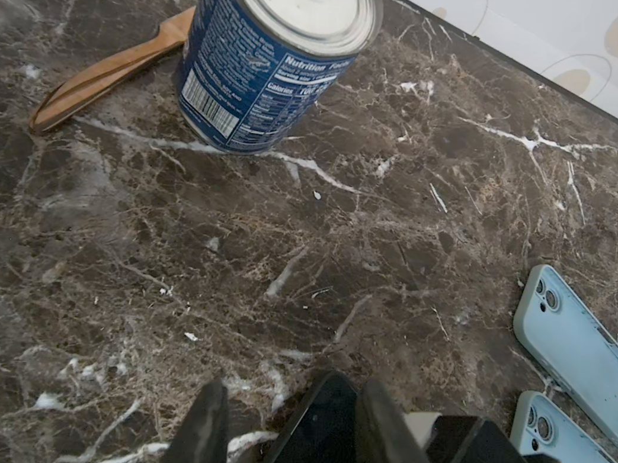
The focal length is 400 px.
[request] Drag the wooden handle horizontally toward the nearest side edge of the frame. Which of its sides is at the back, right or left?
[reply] Right
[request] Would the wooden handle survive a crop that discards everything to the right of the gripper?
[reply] Yes
